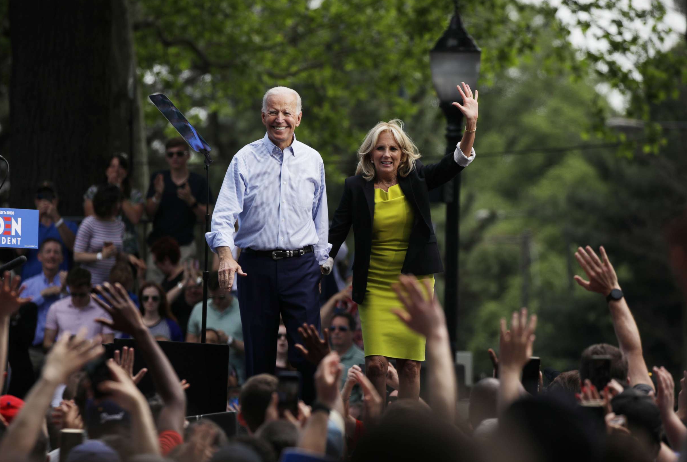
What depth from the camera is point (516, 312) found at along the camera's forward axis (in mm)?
7325

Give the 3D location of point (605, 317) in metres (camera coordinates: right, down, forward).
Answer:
(7.67, 2.54, 59.14)

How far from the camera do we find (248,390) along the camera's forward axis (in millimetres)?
8857

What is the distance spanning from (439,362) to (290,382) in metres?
1.10

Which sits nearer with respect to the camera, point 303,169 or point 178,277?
point 303,169

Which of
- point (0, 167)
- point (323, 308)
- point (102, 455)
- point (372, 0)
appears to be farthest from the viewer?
point (372, 0)

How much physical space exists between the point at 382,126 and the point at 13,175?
10.6 m

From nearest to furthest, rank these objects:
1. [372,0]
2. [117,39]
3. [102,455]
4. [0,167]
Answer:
[102,455] < [0,167] < [117,39] < [372,0]

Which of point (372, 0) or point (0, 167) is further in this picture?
point (372, 0)

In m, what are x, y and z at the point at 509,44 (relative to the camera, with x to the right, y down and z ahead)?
(3.00, -3.38, 36.64)

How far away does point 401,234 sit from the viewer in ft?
42.9

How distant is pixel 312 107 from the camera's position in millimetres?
43253

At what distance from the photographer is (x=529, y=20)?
125 feet

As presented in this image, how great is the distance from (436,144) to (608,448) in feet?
189

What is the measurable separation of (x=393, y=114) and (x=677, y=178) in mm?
13676

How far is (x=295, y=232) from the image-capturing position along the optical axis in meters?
13.0

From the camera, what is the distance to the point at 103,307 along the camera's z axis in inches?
331

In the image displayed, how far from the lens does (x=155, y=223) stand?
20448mm

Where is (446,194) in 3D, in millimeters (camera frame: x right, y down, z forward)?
(1068, -375, 20863)

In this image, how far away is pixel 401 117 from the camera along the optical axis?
47.5 m

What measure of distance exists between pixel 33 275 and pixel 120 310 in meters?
11.6

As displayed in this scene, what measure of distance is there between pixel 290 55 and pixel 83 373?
3291 cm
